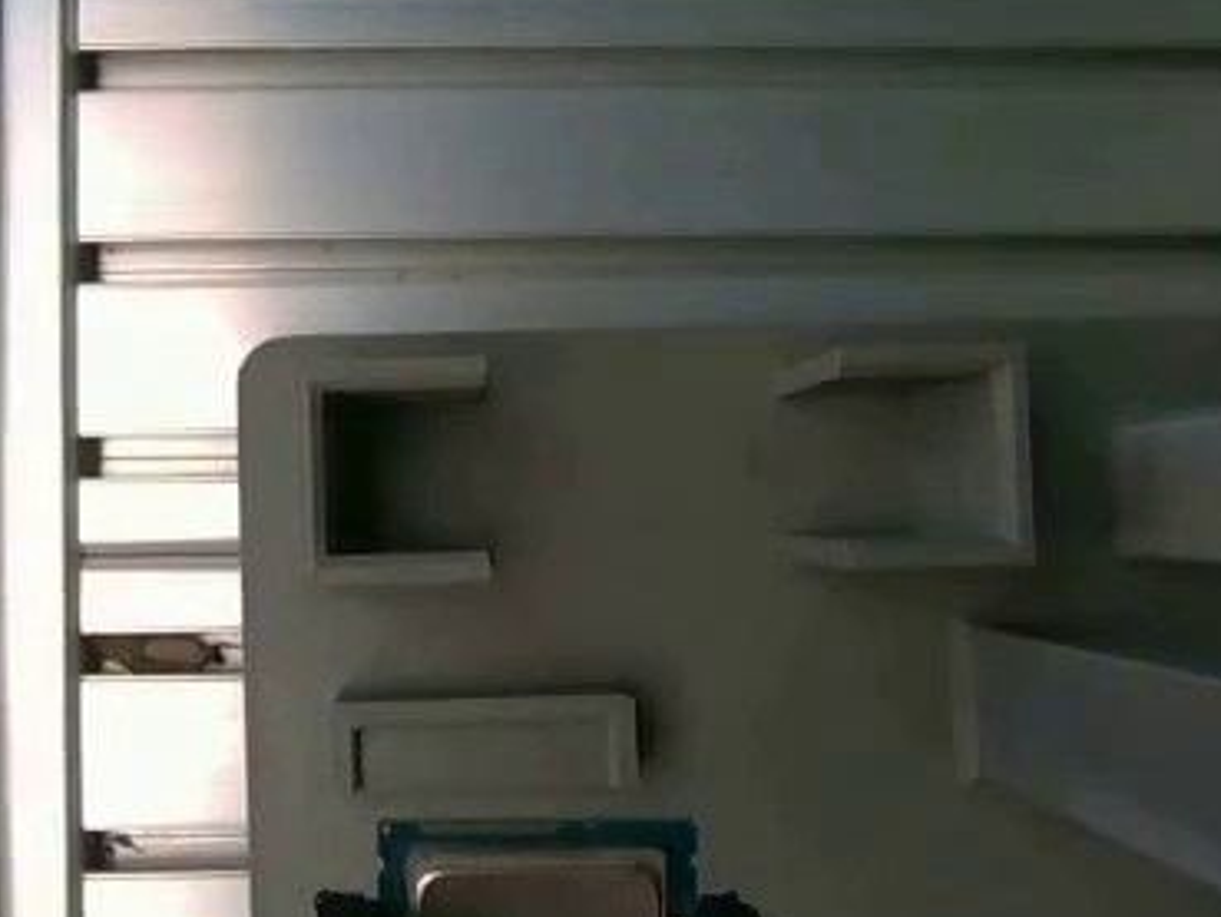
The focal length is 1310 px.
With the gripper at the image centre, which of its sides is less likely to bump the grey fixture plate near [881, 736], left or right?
left
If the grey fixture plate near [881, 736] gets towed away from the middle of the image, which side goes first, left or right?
right
